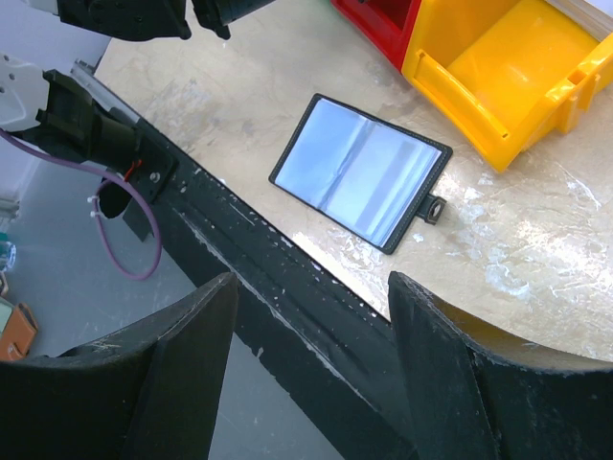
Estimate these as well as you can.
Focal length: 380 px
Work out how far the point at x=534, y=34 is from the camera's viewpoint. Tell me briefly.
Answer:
About 28.7 cm.
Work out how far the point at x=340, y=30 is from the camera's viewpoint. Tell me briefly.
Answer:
About 38.9 cm.
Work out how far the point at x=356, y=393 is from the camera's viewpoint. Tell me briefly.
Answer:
About 31.5 cm.
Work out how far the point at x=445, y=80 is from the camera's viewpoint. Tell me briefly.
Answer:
About 27.5 cm.
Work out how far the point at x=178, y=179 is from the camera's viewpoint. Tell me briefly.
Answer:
About 48.1 cm.
